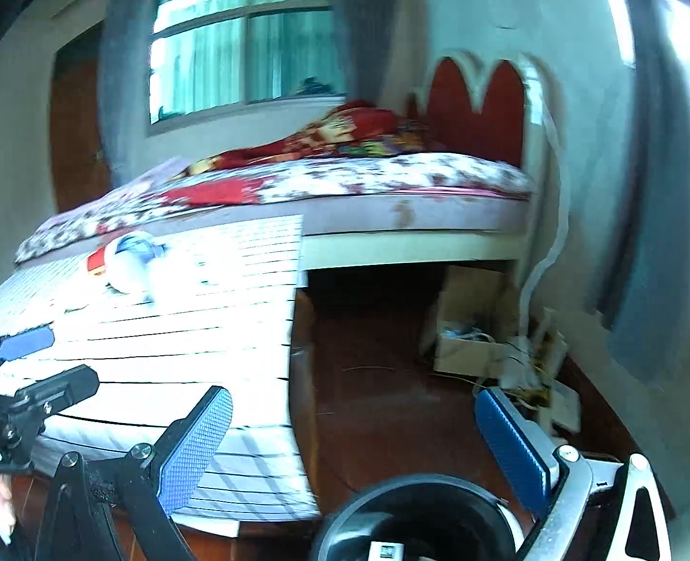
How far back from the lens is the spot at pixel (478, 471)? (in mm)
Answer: approximately 484 millimeters
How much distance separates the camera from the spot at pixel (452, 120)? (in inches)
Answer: approximately 46.5 inches
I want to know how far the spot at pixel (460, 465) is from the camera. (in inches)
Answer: approximately 19.9 inches
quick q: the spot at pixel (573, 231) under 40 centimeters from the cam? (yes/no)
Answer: no
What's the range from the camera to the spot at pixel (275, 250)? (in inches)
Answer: approximately 17.3 inches
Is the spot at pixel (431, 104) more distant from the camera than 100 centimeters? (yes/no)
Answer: yes
